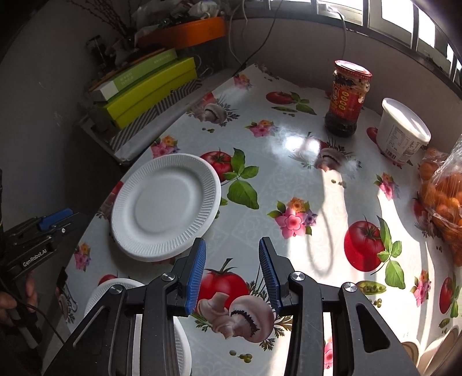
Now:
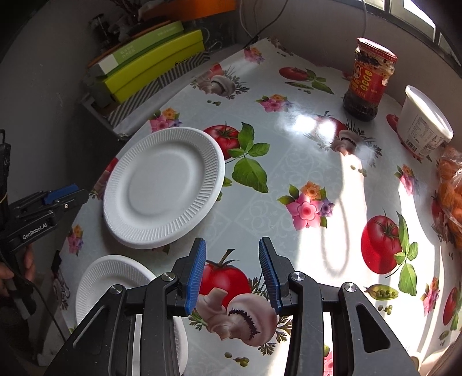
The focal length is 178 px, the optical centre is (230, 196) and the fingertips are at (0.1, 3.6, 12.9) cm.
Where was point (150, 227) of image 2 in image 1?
[156, 242]
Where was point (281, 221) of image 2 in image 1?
[271, 232]
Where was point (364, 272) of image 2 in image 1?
[349, 271]
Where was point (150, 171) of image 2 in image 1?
[154, 193]
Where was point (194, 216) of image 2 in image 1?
[197, 232]
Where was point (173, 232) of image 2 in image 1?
[178, 246]
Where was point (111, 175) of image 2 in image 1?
[118, 197]
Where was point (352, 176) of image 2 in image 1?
[333, 189]
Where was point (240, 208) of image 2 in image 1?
[235, 223]
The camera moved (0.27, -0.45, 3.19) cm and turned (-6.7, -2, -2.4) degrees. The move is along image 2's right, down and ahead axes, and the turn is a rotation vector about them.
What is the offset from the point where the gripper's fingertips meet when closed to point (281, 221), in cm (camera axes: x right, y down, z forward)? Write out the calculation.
In image 1: (271, 232)
Lens distortion: small
Corrected for the turn = (271, 232) rotated by (6.7, 2, 2.4) degrees = (276, 213)
Parallax in y = 213 - 221 = -8 px, too small to triangulate
Depth ≈ 17.4 cm
Right of the camera ≈ 5.2 cm
Down from the camera ≈ 2.6 cm
Offset = (right, down, depth) - fingertips = (5.2, 2.6, 17.4) - (0.1, 3.6, 12.9) = (5.1, -1.0, 4.5) cm
Is that point where the fingertips would close? no
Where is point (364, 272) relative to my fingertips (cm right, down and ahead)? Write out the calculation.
In image 1: (349, 271)
Lens distortion: too large to triangulate
Depth ≈ 13.3 cm
Right of the camera ≈ 13.9 cm
Down from the camera ≈ 7.9 cm
Offset = (right, down, depth) - fingertips = (13.9, 7.9, 13.3) - (0.1, 3.6, 12.9) = (13.8, 4.3, 0.4) cm
Is that point where the fingertips would close? no
